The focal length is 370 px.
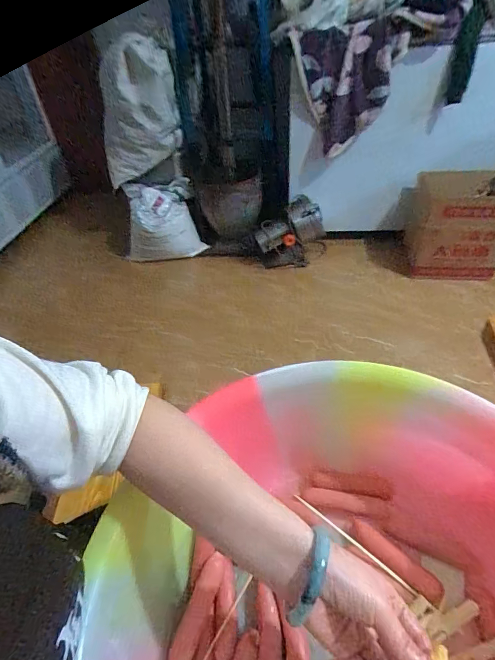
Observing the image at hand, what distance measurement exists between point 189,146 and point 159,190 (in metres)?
0.251

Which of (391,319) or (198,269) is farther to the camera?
(198,269)

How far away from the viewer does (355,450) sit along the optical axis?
0.454 metres

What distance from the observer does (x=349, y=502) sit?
1.468 ft

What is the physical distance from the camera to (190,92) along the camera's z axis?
148.2 cm

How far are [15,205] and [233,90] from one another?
124.9cm

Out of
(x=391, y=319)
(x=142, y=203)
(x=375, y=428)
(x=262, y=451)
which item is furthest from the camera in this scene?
(x=142, y=203)

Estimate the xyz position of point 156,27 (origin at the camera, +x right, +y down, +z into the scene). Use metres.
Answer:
(-0.357, -1.181, 1.428)

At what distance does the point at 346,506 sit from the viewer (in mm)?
447

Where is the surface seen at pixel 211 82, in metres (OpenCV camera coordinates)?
(-0.149, -1.019, 1.502)

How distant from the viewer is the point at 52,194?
1.920 metres

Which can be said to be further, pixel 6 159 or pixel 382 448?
pixel 6 159

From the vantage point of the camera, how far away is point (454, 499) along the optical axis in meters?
0.394

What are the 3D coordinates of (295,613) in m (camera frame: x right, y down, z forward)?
(0.034, 0.200, 0.258)

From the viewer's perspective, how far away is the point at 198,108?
1534 millimetres

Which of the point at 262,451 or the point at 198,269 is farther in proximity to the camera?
the point at 198,269

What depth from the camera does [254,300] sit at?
160.7 centimetres

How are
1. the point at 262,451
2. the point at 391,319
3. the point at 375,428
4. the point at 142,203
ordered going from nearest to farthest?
the point at 375,428 < the point at 262,451 < the point at 391,319 < the point at 142,203

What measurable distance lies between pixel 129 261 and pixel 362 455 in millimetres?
1715

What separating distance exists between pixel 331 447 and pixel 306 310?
109.8cm

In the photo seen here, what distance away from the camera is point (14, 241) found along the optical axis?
1905 mm

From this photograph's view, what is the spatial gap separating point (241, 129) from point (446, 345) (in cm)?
122.7

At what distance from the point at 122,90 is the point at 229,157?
19.57 inches
